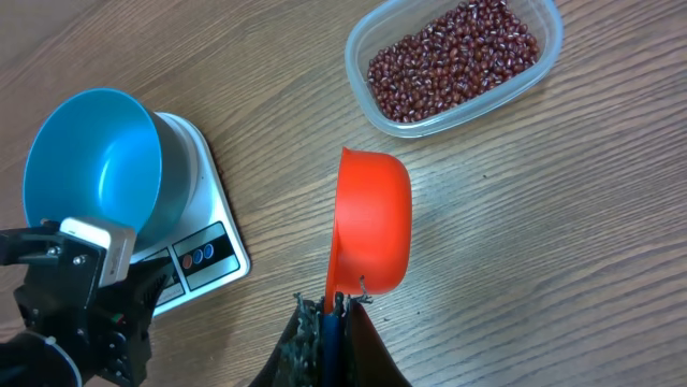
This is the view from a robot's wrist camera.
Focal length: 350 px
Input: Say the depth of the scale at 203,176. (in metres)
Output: 0.38 metres
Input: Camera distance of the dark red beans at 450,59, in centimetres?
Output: 30 centimetres
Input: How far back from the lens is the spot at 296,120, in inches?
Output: 15 inches
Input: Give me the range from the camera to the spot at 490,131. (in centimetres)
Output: 33 centimetres
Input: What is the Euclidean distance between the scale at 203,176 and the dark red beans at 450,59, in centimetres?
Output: 27 centimetres
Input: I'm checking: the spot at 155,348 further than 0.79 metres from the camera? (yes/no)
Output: No
